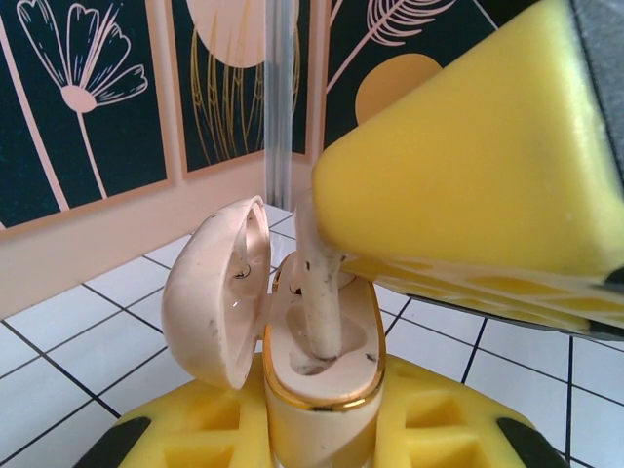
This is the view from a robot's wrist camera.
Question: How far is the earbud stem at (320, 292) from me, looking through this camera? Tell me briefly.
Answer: The depth is 6.6cm.

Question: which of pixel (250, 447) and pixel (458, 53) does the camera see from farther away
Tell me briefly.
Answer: Pixel (458, 53), I'd say.

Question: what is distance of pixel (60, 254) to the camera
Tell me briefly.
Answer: Roughly 51.0cm.

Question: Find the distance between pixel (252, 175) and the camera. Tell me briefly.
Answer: Its depth is about 80.5cm.

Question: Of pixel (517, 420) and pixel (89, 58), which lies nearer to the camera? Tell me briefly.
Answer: Pixel (517, 420) is closer to the camera.

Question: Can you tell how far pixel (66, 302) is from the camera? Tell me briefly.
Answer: 50.6cm or so.

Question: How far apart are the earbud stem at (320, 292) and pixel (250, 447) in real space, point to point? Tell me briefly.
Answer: Best guess: 2.7cm.

